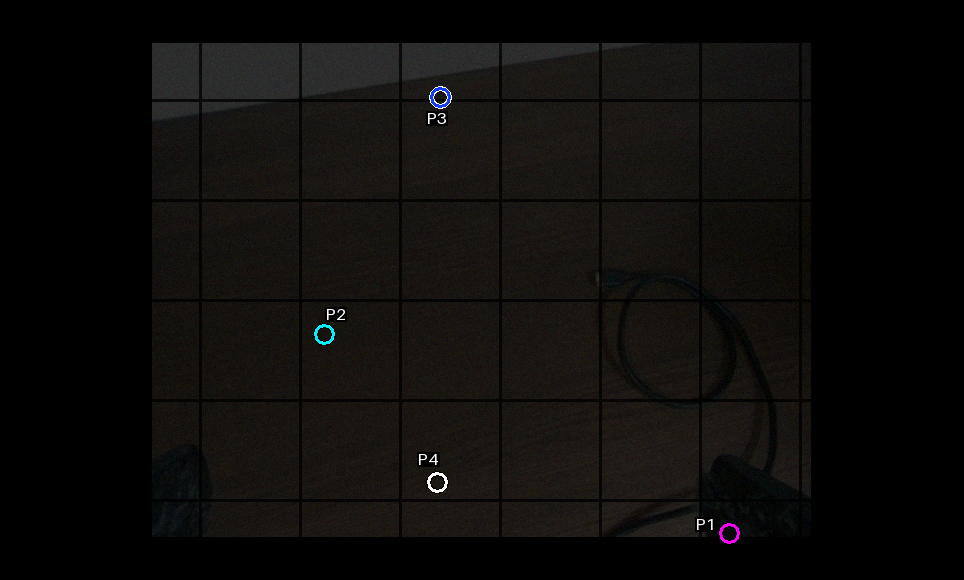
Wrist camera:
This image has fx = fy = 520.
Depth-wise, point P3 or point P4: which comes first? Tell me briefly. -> Point P4 is closer.
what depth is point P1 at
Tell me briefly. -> I'd say 8.9cm.
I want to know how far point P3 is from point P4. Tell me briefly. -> Just about 40.6cm.
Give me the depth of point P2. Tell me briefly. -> About 44.6cm.
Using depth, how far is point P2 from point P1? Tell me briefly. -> They're about 40.0cm apart.
